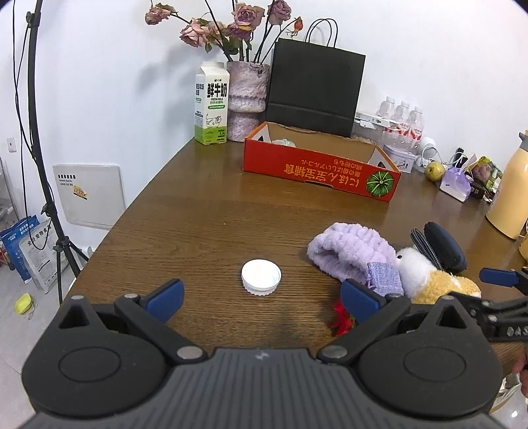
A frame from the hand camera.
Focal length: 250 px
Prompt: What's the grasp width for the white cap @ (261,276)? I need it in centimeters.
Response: 4.1 centimeters.

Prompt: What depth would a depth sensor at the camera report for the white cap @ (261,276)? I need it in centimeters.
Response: 24.5 centimeters.

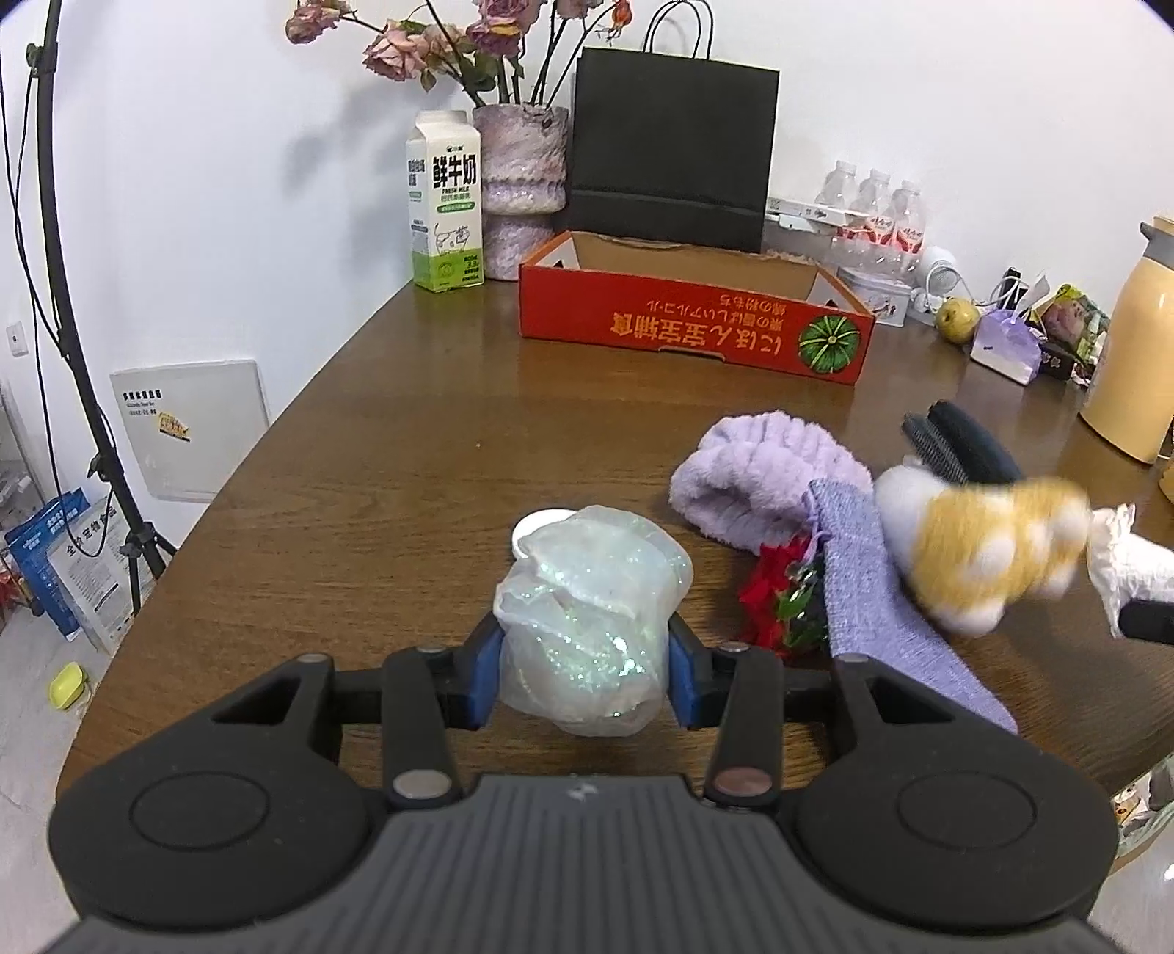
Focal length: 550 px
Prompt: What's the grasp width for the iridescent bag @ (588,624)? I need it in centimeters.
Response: 4.2 centimeters.

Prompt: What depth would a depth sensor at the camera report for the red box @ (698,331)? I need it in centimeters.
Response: 46.3 centimeters.

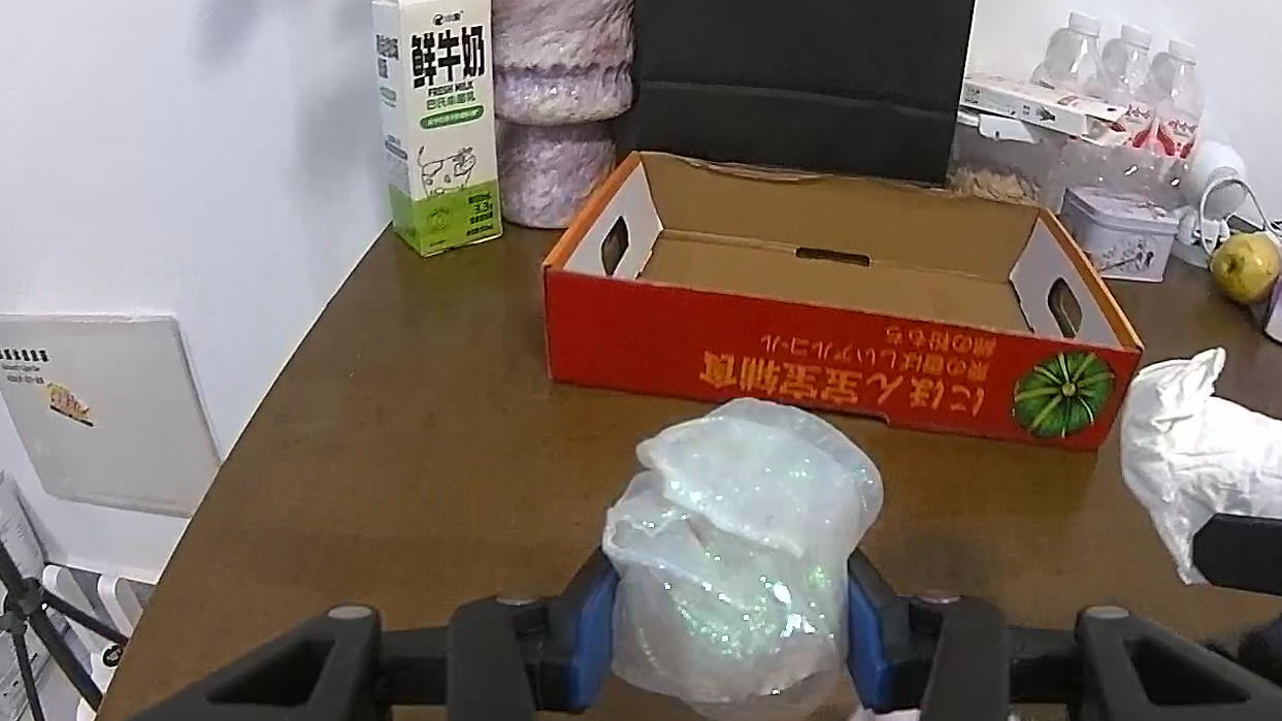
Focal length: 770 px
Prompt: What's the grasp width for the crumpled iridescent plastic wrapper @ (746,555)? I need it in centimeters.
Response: 4.2 centimeters.

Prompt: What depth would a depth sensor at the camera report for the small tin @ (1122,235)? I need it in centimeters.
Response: 61.8 centimeters.

